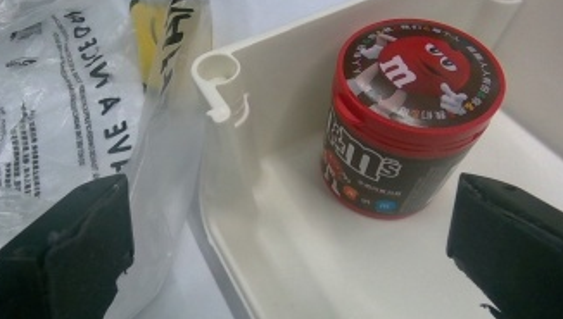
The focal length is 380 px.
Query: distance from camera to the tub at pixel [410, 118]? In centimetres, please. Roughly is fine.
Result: 14 cm
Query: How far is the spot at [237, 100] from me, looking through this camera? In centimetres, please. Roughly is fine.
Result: 15 cm
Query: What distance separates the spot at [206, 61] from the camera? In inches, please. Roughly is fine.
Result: 6 in
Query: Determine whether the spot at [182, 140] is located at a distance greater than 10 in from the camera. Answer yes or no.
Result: no
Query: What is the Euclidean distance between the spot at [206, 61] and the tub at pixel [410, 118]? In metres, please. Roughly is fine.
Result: 0.08 m
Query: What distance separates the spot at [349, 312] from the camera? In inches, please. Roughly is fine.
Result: 7 in
